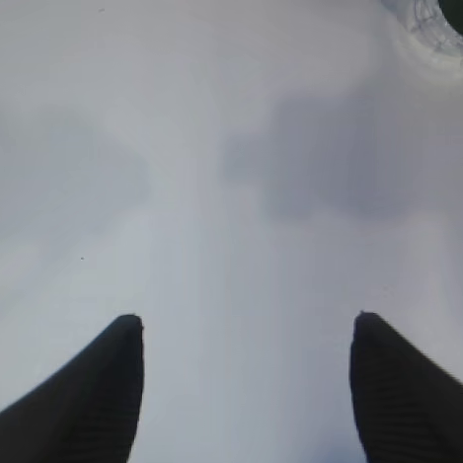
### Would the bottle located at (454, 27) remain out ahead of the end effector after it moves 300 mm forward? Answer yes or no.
No.

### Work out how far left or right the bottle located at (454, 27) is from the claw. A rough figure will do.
About 97 mm to the right, I think.

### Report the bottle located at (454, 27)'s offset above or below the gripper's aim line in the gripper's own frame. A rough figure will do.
Moving 75 mm up aligns it.

